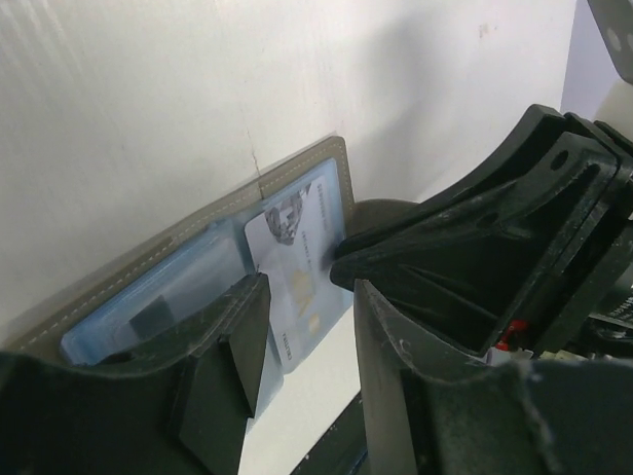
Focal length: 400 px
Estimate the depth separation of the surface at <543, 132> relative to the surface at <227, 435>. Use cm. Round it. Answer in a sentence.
Behind the surface at <227, 435>, at a greater camera distance, sits the surface at <543, 132>, by 8 cm.
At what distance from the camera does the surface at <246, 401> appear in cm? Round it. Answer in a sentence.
Along the camera's viewing axis, the surface at <246, 401> is 11 cm out.
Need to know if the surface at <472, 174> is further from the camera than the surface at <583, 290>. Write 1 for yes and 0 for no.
1
